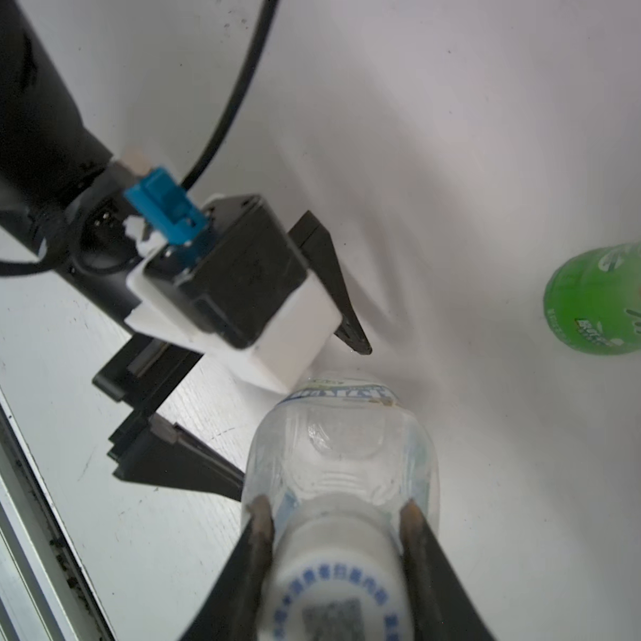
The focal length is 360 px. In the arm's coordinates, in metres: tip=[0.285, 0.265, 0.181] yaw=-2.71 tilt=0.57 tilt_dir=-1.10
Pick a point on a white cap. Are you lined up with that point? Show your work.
White cap: at (337, 588)
Going straight down, the gripper lands at: (337, 523)
Offset right in the picture ~ 0.001 m
Offset up in the picture ~ 0.000 m
Picture right, in the arm's axes = (cos(yaw), sin(yaw)) = (cos(-2.71), sin(-2.71)) = (-0.908, -0.418)
Picture up, in the arm's axes = (-sin(yaw), cos(yaw)) = (0.418, -0.908)
Move = offset right * picture right + offset up * picture up = 0.001 * (-0.908, -0.418) + 0.000 * (0.418, -0.908) = (-0.001, 0.000) m
Target = tip + move = (0.285, 0.265) + (-0.001, 0.000) = (0.284, 0.265) m
Distance to move = sqrt((-0.001)**2 + 0.000**2) = 0.001 m
Lined up (within 0.02 m)? 0.001 < 0.02, so yes
